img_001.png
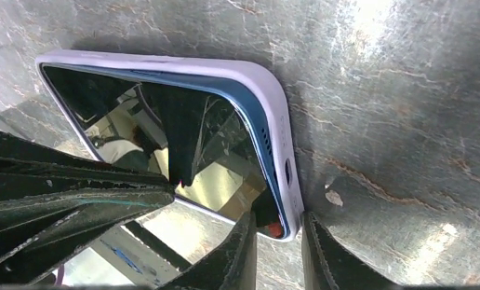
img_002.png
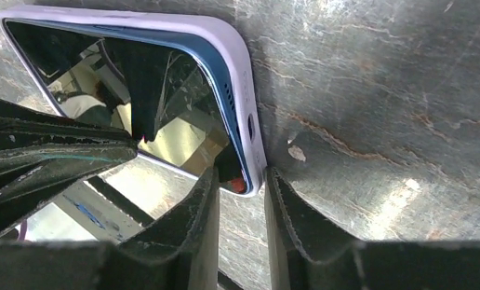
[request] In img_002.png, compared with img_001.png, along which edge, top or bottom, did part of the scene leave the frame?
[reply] top
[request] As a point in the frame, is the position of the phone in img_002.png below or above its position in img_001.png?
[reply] above
